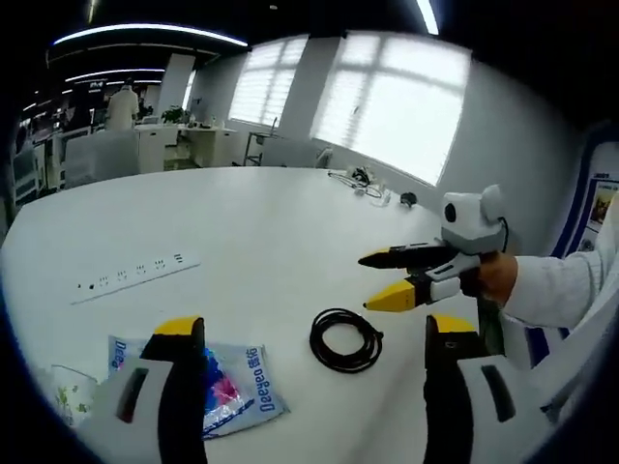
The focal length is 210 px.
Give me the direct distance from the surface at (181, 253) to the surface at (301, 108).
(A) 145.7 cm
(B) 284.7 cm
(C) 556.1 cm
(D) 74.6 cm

(B) 284.7 cm

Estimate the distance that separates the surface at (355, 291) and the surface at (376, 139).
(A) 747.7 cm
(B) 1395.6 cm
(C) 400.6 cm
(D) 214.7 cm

(D) 214.7 cm

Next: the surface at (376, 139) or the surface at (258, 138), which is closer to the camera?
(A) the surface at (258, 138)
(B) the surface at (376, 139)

(B) the surface at (376, 139)

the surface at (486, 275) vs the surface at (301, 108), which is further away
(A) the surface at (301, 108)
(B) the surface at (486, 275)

(A) the surface at (301, 108)

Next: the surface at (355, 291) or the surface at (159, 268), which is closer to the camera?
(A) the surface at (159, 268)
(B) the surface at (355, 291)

(A) the surface at (159, 268)

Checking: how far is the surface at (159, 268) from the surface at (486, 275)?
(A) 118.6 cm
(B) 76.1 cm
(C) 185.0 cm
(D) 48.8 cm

(D) 48.8 cm

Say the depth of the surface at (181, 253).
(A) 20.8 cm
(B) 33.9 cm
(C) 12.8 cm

(B) 33.9 cm

